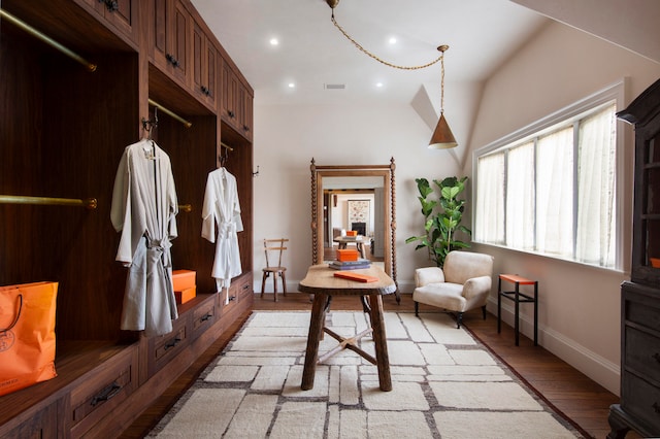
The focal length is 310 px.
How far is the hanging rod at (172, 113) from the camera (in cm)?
274.0
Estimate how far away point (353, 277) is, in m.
2.226
